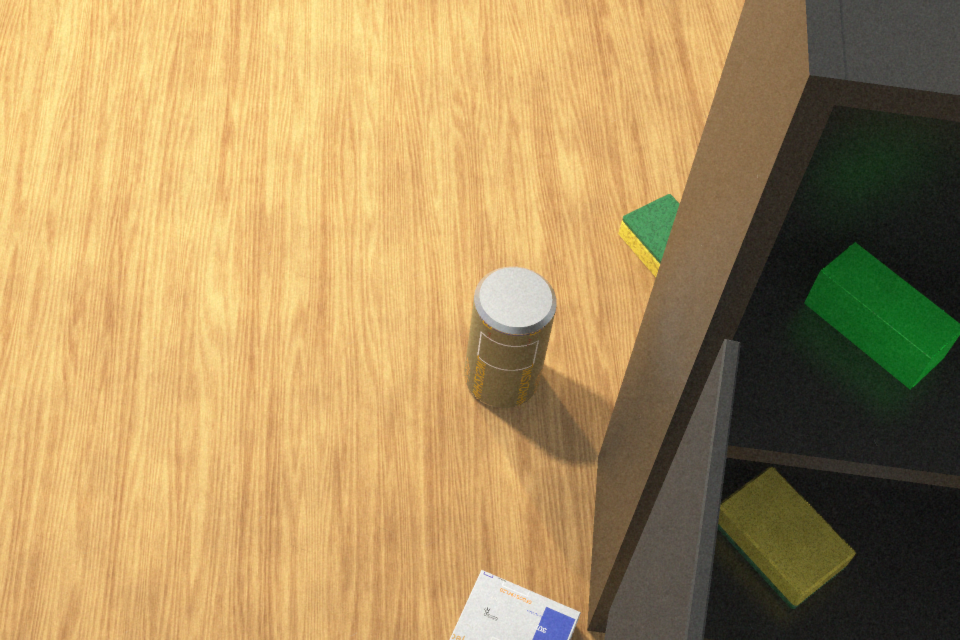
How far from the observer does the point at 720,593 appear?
3.344ft

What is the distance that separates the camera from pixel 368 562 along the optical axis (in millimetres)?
1026

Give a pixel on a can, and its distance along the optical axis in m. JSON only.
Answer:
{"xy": [509, 336], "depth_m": 1.020}

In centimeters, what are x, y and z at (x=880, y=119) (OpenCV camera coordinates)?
(22.7, -11.4, 73.9)

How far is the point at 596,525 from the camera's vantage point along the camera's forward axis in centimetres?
103.9

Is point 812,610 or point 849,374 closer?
point 849,374

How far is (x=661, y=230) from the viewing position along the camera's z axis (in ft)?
3.947

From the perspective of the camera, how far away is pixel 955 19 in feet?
1.768

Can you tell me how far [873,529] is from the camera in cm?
106.1

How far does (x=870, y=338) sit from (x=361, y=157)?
2.009 ft

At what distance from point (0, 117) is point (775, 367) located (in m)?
0.822

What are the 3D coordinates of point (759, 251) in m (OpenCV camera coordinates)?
(0.130, -0.032, 0.606)

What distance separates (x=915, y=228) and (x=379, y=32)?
70.6cm

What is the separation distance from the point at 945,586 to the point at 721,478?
1.777 feet

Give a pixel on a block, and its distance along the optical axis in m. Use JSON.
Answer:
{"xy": [883, 315], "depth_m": 0.773}

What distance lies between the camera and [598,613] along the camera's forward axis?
0.978 metres

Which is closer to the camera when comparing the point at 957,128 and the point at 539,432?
the point at 957,128

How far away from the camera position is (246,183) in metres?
1.231

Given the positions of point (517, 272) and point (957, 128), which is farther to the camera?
point (517, 272)
